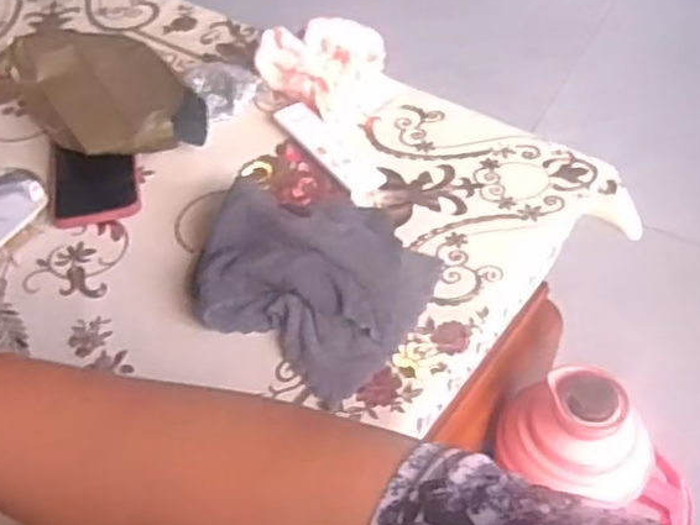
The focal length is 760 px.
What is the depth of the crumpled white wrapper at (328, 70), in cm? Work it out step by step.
Opposite edges: (254, 65), (385, 65)
Actual size parallel to the image plane ≈ 13.4 cm
Size in the image = 385 - 254 = 131 px
Depth = focal length * actual size / size in the image = 760 * 13.4 / 131 = 77.7 cm
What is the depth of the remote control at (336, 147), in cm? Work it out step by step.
Opposite edges: (292, 104), (379, 189)
Actual size parallel to the image plane ≈ 11.6 cm
Size in the image = sqrt((379 - 292)^2 + (189 - 104)^2) = 122 px
Depth = focal length * actual size / size in the image = 760 * 11.6 / 122 = 72.3 cm
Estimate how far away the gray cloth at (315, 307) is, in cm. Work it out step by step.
Opposite edges: (212, 216), (403, 343)
Actual size parallel to the image plane ≈ 18.4 cm
Size in the image = sqrt((403 - 212)^2 + (343 - 216)^2) = 229 px
Depth = focal length * actual size / size in the image = 760 * 18.4 / 229 = 61.1 cm
